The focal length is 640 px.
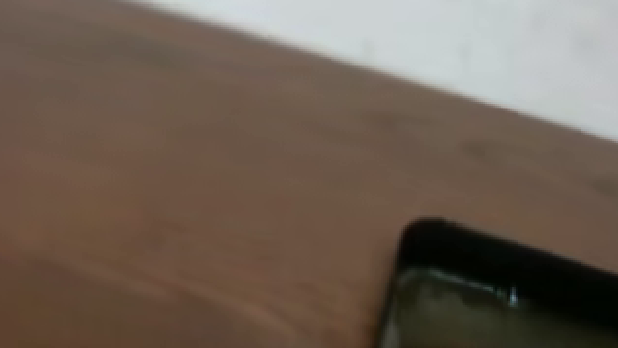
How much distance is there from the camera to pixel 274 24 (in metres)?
0.605

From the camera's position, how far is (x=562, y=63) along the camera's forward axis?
1.809ft

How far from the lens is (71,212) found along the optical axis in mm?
361

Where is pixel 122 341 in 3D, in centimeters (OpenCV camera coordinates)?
(-8.2, 7.5, 29.3)

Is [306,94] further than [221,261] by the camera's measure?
Yes

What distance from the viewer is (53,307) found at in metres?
0.304

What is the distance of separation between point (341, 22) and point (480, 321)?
0.338m

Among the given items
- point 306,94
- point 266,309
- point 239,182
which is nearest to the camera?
point 266,309

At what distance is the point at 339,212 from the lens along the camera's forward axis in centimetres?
40.3

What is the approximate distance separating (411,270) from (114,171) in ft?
0.612

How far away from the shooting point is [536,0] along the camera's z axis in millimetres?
530

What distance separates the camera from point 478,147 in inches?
20.25

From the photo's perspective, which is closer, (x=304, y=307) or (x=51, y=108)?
(x=304, y=307)

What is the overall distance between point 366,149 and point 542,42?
0.669 ft

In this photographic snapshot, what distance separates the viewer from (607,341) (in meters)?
0.339

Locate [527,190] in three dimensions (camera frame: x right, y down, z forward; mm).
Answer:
(167, 13, 470)

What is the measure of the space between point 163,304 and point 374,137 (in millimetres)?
233

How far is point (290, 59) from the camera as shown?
1.925ft

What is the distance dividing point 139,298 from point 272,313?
64 millimetres

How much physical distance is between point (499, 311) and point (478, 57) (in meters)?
0.294

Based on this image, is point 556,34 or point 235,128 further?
point 556,34

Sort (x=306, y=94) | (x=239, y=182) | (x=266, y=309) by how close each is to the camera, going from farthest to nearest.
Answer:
(x=306, y=94) > (x=239, y=182) > (x=266, y=309)

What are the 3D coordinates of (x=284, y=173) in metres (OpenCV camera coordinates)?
(-0.015, 0.000, 0.428)
